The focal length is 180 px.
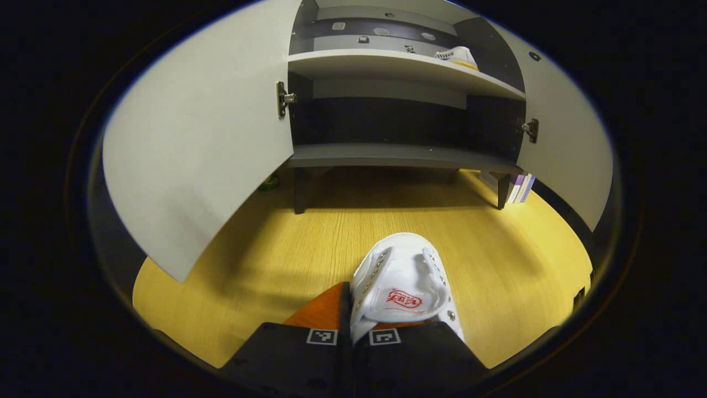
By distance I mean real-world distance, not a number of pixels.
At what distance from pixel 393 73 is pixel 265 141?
0.343 meters

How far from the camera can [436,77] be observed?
276mm

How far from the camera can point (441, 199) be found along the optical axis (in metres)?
0.366

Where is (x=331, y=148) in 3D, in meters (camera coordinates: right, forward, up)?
(-0.039, 0.290, 0.102)

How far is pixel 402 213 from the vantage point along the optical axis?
0.332m

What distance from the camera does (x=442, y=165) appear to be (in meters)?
0.251

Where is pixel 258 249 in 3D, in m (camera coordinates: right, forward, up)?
(-0.160, 0.257, -0.093)

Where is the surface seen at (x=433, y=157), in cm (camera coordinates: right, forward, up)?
(12.8, 25.6, 8.0)

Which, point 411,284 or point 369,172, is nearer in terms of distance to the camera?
point 411,284

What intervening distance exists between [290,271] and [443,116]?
0.571 m

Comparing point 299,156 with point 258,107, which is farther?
point 299,156

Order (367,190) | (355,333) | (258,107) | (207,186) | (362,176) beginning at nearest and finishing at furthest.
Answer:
(355,333), (207,186), (258,107), (367,190), (362,176)

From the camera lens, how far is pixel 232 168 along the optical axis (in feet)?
0.409

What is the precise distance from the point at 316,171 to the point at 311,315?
24.9 centimetres

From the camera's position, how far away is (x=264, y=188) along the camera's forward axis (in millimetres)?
403

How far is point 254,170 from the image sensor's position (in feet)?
0.529

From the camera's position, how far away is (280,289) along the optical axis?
198 millimetres

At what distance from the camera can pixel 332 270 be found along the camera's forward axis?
0.230 meters

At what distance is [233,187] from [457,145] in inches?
16.59

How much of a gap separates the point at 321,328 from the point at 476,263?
0.854 ft

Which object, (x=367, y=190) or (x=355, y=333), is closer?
(x=355, y=333)

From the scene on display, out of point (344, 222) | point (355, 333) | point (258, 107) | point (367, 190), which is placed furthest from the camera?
point (367, 190)

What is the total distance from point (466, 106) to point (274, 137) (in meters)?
0.556
